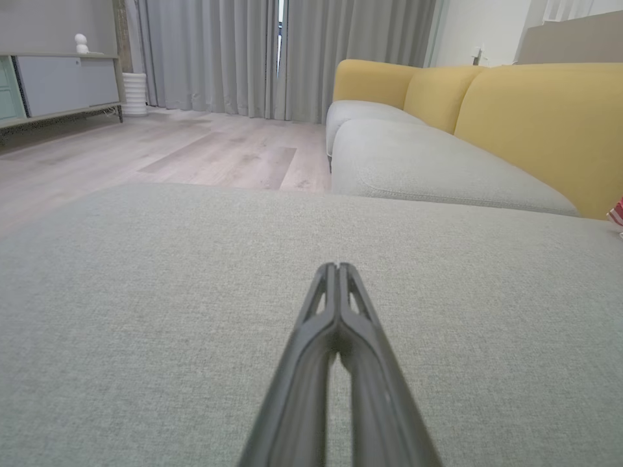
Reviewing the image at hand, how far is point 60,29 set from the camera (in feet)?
7.832

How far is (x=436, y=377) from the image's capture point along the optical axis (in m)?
0.198

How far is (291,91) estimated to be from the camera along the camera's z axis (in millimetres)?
3544

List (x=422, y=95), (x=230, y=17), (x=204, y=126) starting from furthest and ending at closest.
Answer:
1. (x=230, y=17)
2. (x=204, y=126)
3. (x=422, y=95)

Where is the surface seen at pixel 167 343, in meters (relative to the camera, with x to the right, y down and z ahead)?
(-0.095, 0.073, 0.213)

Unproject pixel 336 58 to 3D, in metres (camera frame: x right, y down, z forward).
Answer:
(0.266, -1.841, 3.377)

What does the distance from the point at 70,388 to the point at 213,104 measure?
3877 millimetres

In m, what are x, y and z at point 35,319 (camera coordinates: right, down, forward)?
(-0.195, 0.061, 0.228)

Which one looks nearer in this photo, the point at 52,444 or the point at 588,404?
the point at 52,444

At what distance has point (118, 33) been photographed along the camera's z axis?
2.766 metres

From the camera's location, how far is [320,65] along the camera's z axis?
3418mm

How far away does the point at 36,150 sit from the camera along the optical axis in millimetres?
1834

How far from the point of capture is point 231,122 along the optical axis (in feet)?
10.489

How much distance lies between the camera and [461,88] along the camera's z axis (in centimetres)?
158.1

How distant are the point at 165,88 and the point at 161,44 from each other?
42.1cm

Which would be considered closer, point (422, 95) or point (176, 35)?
point (422, 95)

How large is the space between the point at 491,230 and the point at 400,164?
0.417 meters

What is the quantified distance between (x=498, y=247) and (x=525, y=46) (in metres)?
1.795

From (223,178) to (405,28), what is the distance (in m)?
2.787

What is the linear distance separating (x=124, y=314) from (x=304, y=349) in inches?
8.42

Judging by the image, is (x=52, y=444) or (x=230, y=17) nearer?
(x=52, y=444)

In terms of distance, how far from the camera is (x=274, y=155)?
7.182ft

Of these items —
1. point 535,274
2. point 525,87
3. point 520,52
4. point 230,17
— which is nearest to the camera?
point 535,274
